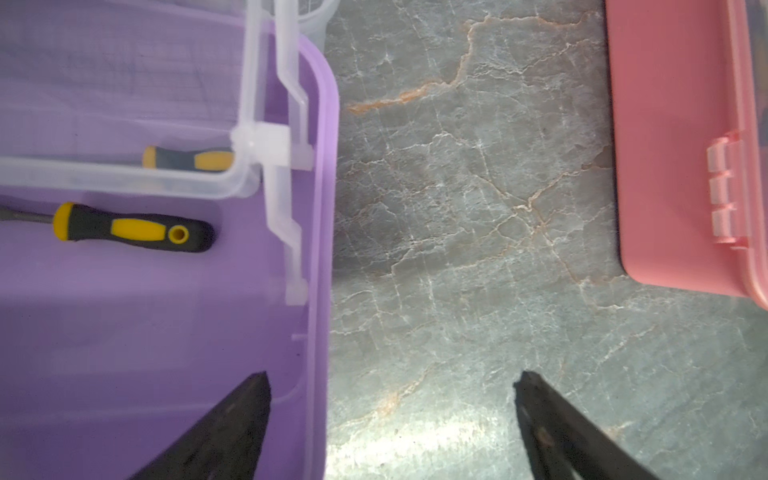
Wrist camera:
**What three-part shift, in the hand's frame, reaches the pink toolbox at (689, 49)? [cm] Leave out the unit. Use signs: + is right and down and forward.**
(18.2, -11.0, 12.9)

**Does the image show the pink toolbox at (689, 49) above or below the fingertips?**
above

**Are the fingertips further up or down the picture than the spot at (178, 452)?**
up

